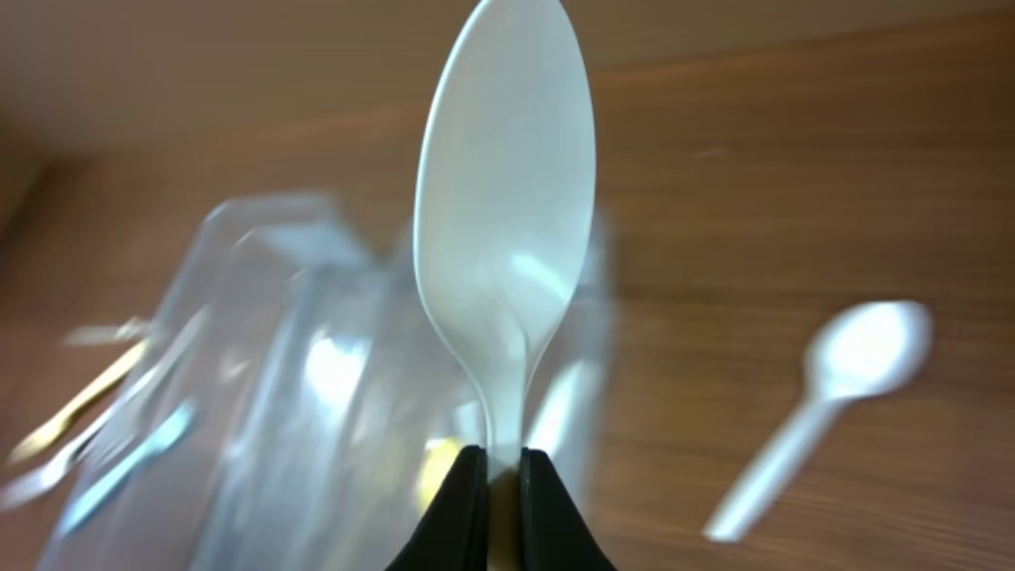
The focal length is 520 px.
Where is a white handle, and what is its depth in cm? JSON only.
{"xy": [766, 476], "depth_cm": 28.9}
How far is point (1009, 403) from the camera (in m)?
0.27
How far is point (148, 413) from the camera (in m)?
0.48
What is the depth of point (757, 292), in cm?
33.7
